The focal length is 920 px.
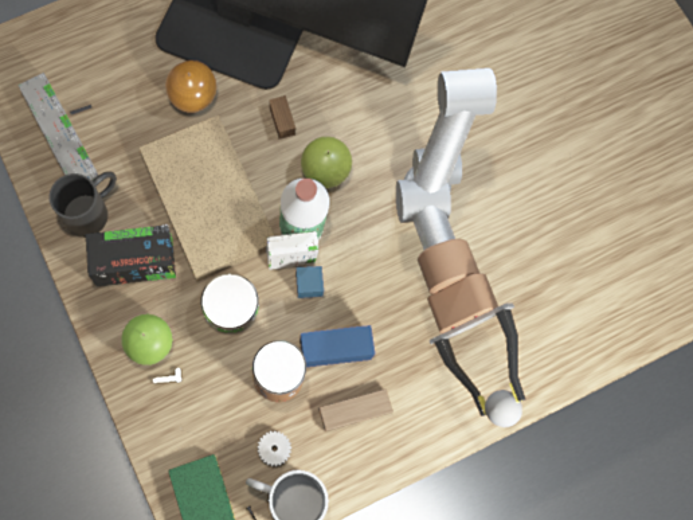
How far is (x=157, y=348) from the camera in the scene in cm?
129.3

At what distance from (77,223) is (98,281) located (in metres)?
0.09

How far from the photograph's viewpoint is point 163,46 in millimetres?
1463

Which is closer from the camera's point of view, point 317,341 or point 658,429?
point 317,341

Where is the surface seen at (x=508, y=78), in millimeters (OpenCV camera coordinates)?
(262, -295, 1510)

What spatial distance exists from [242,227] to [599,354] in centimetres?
56.4

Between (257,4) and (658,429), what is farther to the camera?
(658,429)

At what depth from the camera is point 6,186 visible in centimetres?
232.5

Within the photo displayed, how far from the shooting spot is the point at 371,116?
1473mm

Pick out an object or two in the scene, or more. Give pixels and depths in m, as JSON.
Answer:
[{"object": "box", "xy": [57, 126], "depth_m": 1.384}, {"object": "block", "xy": [337, 345], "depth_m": 1.316}, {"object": "cube", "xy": [309, 281], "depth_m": 1.358}, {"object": "ball", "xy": [502, 409], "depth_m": 1.084}]

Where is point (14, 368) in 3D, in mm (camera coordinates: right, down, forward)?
(-814, 268, 2213)

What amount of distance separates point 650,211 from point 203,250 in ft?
2.29

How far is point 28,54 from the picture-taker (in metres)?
1.45

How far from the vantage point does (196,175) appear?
1388mm

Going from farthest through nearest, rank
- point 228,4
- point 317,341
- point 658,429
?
point 658,429 → point 228,4 → point 317,341

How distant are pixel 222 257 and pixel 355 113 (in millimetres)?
325

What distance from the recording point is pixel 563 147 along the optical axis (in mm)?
1487

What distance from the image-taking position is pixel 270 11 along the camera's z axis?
4.553ft
